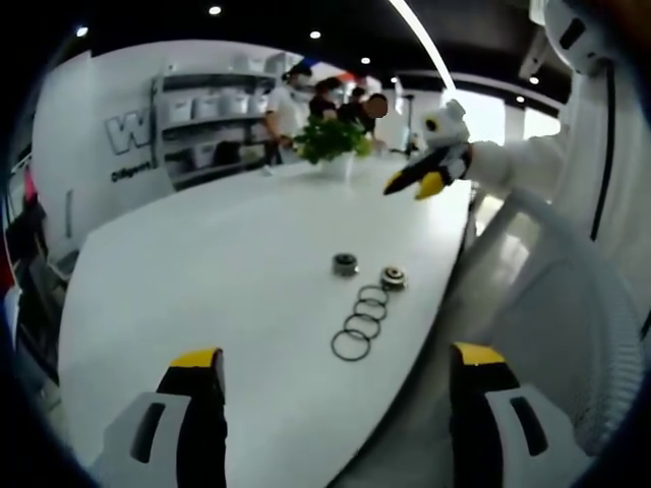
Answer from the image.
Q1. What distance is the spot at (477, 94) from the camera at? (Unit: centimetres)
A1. 311 centimetres

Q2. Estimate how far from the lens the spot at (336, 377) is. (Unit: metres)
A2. 0.19 metres

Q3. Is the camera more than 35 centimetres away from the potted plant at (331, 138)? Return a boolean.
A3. true

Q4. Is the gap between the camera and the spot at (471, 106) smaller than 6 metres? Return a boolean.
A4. true

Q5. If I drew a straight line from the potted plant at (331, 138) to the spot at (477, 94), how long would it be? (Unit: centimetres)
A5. 505 centimetres

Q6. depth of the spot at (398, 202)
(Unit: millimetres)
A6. 676 millimetres

